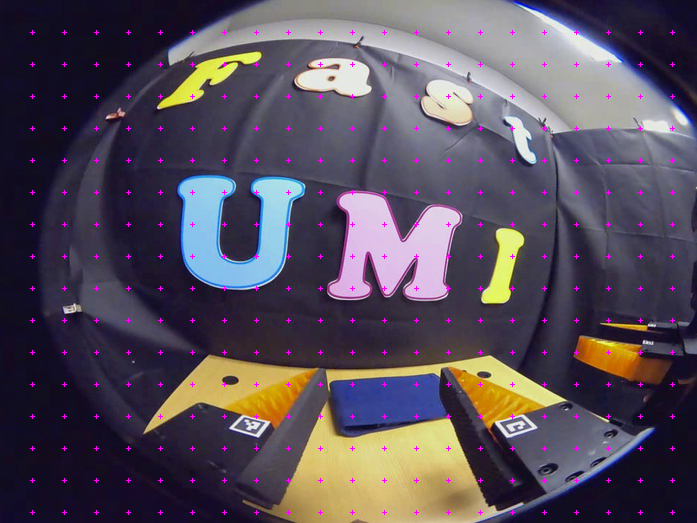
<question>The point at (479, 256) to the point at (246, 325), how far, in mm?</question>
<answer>785 mm</answer>
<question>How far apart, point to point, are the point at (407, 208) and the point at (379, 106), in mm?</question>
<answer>395 mm</answer>
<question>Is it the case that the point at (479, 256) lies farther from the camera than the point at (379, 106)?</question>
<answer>yes</answer>
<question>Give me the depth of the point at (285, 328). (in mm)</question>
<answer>651 mm</answer>
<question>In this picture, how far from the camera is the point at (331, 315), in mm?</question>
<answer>646 mm</answer>
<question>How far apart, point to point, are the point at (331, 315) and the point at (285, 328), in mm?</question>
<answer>149 mm</answer>
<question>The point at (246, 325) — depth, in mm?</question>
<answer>637 mm</answer>
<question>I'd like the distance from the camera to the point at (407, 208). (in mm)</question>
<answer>626 mm</answer>
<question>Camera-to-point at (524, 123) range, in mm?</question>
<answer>663 mm</answer>
